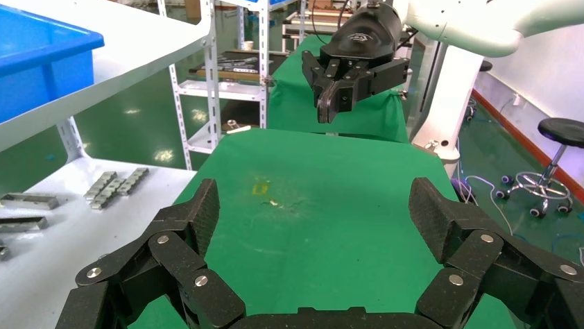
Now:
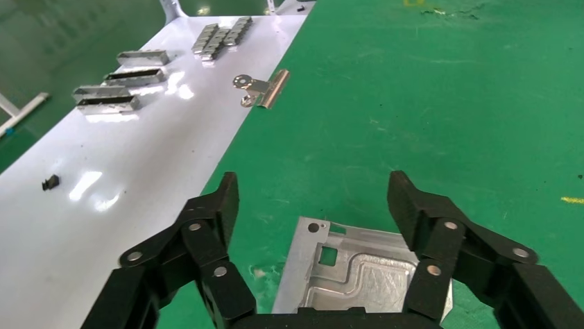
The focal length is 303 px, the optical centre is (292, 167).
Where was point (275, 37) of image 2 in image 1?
[164, 190]
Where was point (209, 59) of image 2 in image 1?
[98, 208]
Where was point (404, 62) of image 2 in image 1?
[235, 250]
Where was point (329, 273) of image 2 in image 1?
out of view
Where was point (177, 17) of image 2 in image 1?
[80, 157]
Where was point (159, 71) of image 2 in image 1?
[42, 218]
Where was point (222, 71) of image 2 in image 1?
[108, 222]
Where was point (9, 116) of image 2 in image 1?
out of view
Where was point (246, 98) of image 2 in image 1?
hidden
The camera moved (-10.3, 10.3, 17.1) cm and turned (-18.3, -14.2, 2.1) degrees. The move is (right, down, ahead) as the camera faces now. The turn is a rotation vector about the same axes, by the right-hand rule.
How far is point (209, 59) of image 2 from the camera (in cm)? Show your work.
Same point in image 1: (98, 208)
Lens distortion: small
With the camera's turn undone = (98, 208) rotated by (18.3, 14.2, -2.1) degrees = (190, 116)
Disparity in y = 116 - 59 = 57 px
Pixels from centre = 116 - 167 = -51 px
Depth = (focal length · move down - pixels from centre · move ahead) / disparity = (303 · 10.3 - (-51) · 17.1) / 57 = (3120.9 - (-872.1)) / 57 = 3993 / 57 = 70.1 cm
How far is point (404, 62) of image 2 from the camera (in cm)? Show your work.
Same point in image 1: (235, 250)
Lens distortion: small
With the camera's turn undone = (235, 250) rotated by (18.3, 14.2, -2.1) degrees = (313, 151)
Disparity in x = 313 - 404 = -91 px
Pixels from centre = 313 - 292 = 21 px
Depth = (focal length · move right - pixels from centre · move ahead) / disparity = (303 · (-10.3) - 21 · 17.1) / (-91) = (-3120.9 - 359.1) / (-91) = -3480 / (-91) = 38.2 cm
